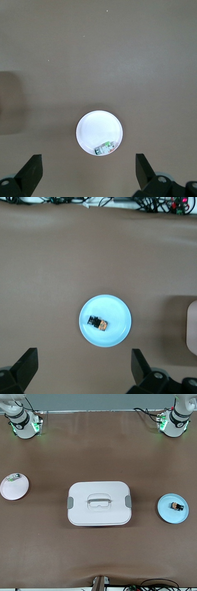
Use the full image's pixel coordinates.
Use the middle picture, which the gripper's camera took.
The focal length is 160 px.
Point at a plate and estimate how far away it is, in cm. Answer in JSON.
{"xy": [116, 332], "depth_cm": 57.8}
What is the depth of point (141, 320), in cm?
58.4
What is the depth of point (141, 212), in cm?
59.4
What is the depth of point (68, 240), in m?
0.59
